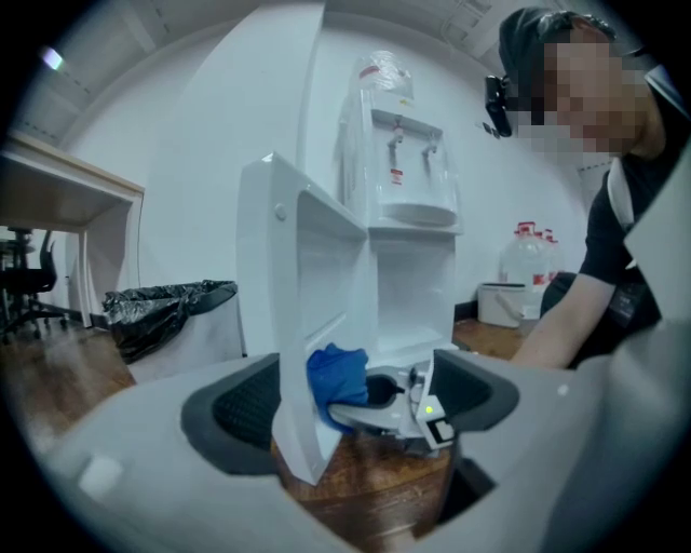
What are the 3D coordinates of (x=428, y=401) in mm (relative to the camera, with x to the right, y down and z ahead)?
(75, 120, 124)

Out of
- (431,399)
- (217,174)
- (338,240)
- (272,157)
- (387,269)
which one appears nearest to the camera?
(272,157)

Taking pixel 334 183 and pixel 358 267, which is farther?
pixel 334 183

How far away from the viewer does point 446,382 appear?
0.07 metres

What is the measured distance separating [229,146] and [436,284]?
0.73 meters

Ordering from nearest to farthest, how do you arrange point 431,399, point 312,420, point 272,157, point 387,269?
point 272,157
point 312,420
point 431,399
point 387,269

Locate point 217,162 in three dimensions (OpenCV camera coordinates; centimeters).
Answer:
(-35.0, -30.3, 31.2)

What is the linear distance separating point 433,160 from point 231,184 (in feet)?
1.85

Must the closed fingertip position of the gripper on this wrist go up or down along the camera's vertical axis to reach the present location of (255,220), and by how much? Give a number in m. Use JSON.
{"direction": "up", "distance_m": 0.084}

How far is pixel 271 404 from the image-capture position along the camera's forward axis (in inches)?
2.50

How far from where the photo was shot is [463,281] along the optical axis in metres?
0.73

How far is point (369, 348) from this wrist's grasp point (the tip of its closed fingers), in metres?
0.31

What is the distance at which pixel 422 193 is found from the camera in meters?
0.40

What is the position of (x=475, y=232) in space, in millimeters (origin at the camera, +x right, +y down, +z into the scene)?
(680, -233, 735)

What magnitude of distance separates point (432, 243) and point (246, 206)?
0.45m

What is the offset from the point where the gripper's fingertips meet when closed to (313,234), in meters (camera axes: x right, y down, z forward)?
(-0.044, -0.095, 0.051)

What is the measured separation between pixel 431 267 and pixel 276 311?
20.23 inches

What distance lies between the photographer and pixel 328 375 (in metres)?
0.17

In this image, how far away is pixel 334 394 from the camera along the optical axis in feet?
0.56

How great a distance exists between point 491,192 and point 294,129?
111.9cm

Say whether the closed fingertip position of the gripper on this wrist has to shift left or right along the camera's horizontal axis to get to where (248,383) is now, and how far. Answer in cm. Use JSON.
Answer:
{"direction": "left", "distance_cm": 4.6}

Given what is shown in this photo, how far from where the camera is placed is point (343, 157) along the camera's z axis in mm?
561

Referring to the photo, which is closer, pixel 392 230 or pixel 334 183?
pixel 392 230

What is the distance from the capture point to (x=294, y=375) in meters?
0.09

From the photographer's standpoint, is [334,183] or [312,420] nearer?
[312,420]

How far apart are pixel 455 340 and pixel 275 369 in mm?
683

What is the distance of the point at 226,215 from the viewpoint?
32.7 centimetres
